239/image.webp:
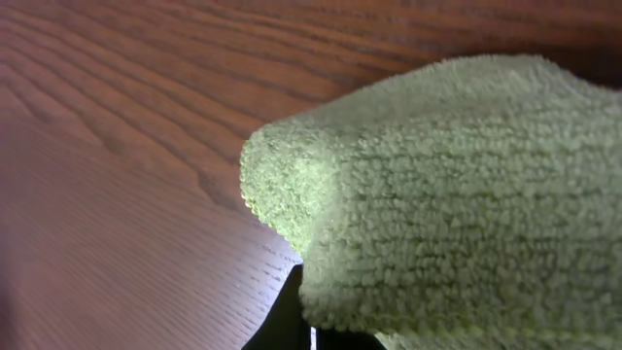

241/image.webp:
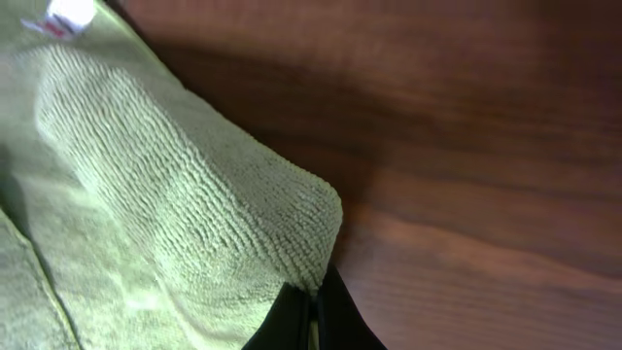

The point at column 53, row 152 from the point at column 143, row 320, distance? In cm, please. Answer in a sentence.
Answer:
The estimated distance from the point at column 143, row 320 to the point at column 53, row 152 is 11.9 cm.
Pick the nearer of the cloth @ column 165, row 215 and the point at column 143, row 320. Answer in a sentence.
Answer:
Comparing the cloth @ column 165, row 215 with the point at column 143, row 320, the nearer to the camera is the cloth @ column 165, row 215.
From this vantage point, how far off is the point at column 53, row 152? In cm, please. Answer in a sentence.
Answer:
Seen from the camera, the point at column 53, row 152 lies at a depth of 19.5 cm.
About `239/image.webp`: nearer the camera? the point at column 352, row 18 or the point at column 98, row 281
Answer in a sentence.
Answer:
For the point at column 352, row 18 versus the point at column 98, row 281, closer to the camera is the point at column 352, row 18.
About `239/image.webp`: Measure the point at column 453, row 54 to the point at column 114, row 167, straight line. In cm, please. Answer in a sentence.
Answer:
The 3D distance between the point at column 453, row 54 and the point at column 114, row 167 comes to 19.4 cm.
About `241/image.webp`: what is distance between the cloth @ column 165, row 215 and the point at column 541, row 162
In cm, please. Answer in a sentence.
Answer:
The vector from the cloth @ column 165, row 215 to the point at column 541, row 162 has a length of 18.1 cm.
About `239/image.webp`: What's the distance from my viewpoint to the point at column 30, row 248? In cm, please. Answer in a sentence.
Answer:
Measured from the camera, the point at column 30, row 248 is 23.7 cm away.
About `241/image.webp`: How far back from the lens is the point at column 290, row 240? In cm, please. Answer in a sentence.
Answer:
Relative to the camera, the point at column 290, row 240 sits at a depth of 9.9 cm.
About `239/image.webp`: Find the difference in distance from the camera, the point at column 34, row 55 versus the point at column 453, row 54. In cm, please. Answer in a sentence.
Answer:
With the point at column 453, row 54 set to zero depth, the point at column 34, row 55 sits at 11.5 cm.
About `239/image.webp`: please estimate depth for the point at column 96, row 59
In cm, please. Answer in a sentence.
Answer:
Relative to the camera, the point at column 96, row 59 sits at a depth of 19.8 cm.
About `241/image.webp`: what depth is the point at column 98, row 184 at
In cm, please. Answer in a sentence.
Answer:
In camera coordinates, the point at column 98, row 184 has a depth of 14.4 cm.
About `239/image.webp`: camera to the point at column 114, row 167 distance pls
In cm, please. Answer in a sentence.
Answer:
Judging by eye, the point at column 114, row 167 is 19.3 cm from the camera.
